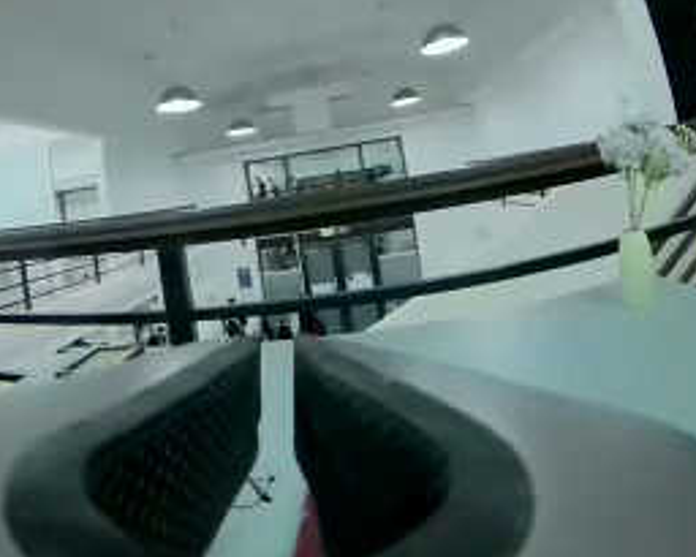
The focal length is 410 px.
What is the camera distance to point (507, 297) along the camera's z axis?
99.6 centimetres

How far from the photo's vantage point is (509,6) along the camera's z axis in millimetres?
3873

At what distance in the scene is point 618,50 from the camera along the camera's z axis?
123.87 inches

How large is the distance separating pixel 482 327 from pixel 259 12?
4.621 m

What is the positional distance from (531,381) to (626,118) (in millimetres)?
426

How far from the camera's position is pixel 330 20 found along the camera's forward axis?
4433mm

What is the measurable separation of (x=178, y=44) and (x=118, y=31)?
987 mm

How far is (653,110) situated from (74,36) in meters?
5.463

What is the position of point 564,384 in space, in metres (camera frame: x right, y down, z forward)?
(0.265, 0.140, 0.515)

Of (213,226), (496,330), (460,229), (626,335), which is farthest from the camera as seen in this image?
(460,229)

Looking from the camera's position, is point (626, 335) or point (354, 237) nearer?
point (626, 335)

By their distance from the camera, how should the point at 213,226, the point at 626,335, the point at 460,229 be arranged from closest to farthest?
1. the point at 626,335
2. the point at 213,226
3. the point at 460,229

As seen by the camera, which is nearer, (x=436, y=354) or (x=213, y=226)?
(x=436, y=354)

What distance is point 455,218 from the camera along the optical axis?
7731 mm

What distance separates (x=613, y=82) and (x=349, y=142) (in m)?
4.394

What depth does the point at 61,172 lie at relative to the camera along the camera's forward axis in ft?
15.802

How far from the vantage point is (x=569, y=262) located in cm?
90.7

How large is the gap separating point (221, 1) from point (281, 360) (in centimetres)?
433.9

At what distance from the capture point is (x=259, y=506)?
38.3cm

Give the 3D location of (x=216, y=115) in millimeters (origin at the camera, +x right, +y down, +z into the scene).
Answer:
(-2324, -2822, 6587)

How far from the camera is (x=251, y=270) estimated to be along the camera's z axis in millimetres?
8057

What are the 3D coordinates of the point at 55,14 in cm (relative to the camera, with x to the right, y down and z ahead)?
(-263.4, -223.0, 255.3)

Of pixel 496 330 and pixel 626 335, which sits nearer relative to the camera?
pixel 626 335
